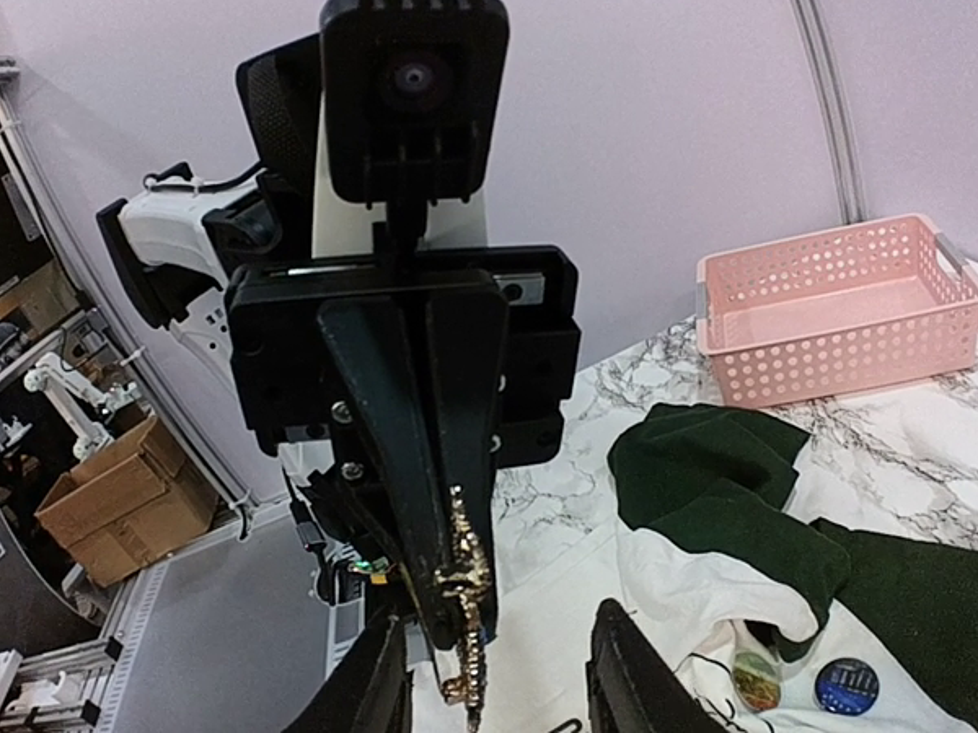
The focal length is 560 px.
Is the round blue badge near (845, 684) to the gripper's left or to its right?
Right, judging by the image.
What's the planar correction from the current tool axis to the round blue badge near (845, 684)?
The gripper should go 21.9 cm to the right and 21.2 cm down.
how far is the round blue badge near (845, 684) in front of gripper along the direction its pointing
Approximately 7.4 cm.
